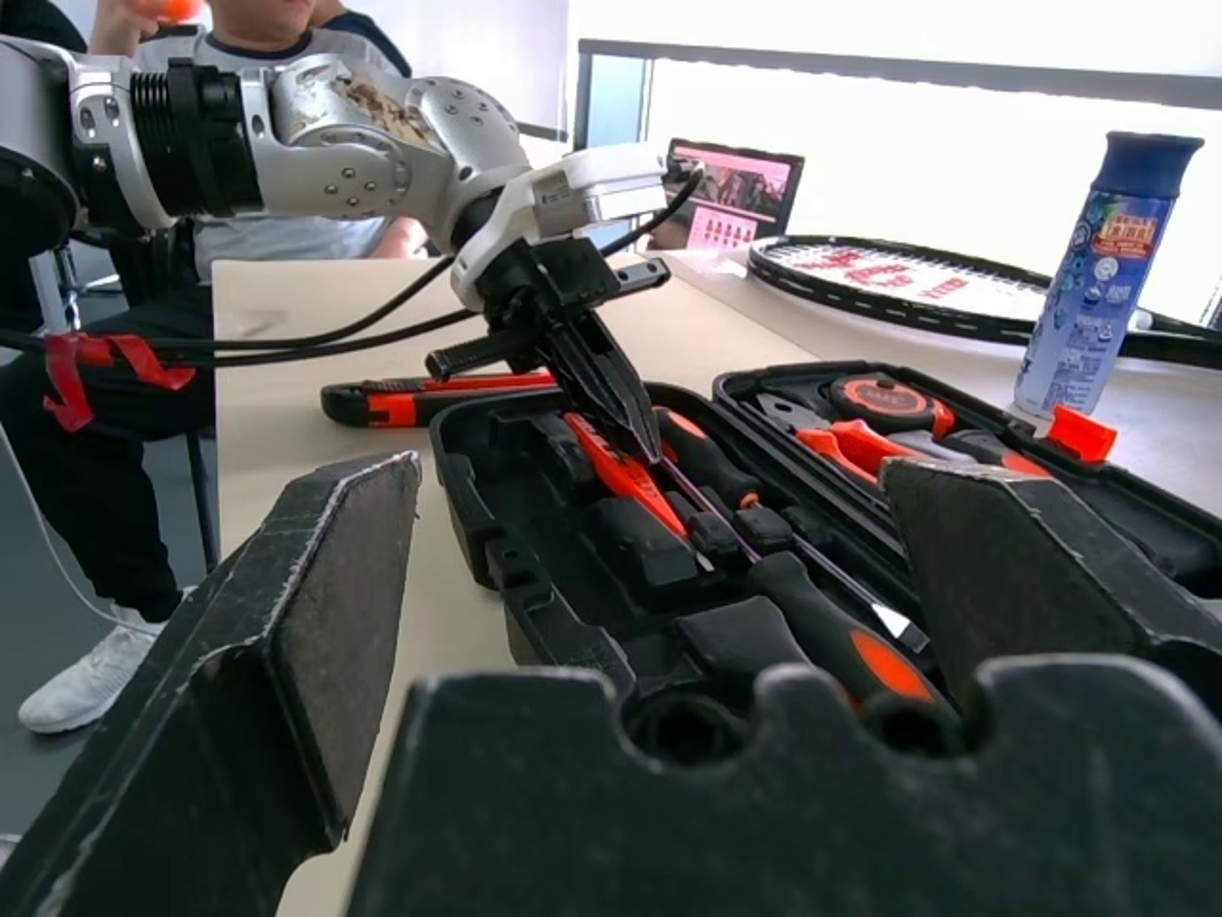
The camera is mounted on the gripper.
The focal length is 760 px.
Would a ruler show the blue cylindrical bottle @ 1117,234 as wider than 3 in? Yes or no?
no
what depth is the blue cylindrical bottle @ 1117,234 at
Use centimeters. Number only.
40.8
